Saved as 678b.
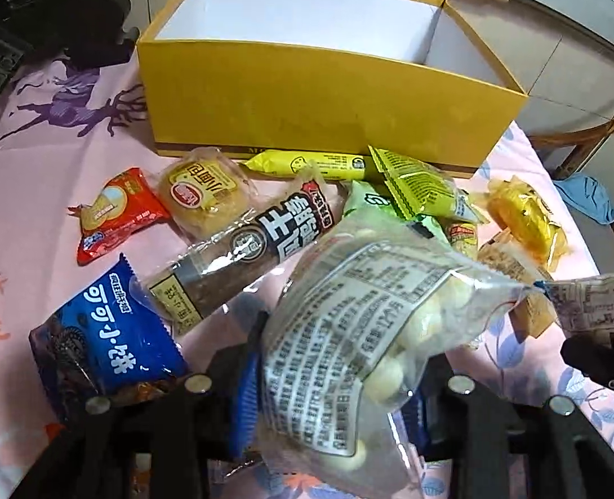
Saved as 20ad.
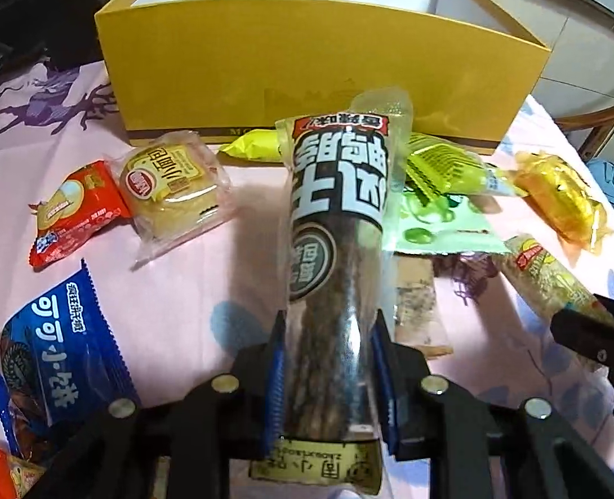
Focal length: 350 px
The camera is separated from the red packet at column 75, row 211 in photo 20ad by 18.6 centimetres.
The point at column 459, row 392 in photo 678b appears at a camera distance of 7.1 centimetres.
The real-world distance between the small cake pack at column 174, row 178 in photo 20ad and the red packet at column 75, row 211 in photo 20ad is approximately 7.3 centimetres.
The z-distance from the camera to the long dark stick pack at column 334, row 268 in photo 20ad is 9.9 centimetres.
